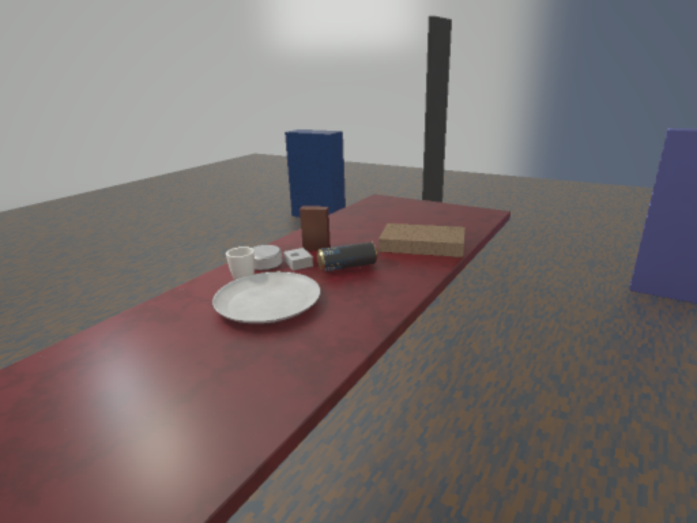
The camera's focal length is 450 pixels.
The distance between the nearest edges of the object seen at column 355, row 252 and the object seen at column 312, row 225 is 0.083 metres.
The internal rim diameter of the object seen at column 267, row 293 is 0.209 metres.
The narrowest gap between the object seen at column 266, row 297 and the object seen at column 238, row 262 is 0.010 metres.
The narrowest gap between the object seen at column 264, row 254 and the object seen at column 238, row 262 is 0.018 metres.
